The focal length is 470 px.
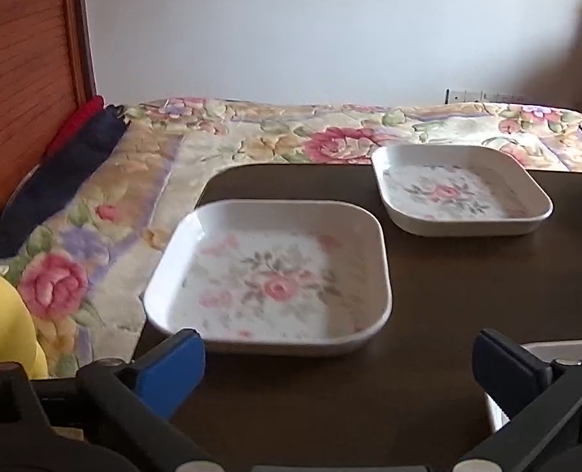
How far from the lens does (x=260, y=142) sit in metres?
1.18

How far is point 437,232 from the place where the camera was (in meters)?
0.35

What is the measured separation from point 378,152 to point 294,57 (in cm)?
176.7

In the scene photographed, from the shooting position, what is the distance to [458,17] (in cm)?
188.9

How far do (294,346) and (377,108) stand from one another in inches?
48.83

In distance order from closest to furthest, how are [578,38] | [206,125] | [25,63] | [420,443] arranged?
1. [420,443]
2. [25,63]
3. [206,125]
4. [578,38]

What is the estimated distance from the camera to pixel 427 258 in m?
0.33

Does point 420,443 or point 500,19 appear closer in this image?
point 420,443

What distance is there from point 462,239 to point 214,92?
6.531 ft

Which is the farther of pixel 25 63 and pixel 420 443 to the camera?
pixel 25 63

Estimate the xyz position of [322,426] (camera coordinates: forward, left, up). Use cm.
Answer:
(22.2, -1.4, -9.6)

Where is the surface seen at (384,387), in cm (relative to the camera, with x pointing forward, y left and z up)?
(24.1, -4.9, -8.3)

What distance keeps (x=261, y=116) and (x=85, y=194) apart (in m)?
0.66

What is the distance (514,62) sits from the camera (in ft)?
6.50

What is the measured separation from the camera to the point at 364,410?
0.23 metres

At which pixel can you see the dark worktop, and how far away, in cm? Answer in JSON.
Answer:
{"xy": [439, 295], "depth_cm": 29.8}

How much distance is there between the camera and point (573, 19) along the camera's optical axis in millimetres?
1815

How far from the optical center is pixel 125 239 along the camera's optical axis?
77.8 centimetres
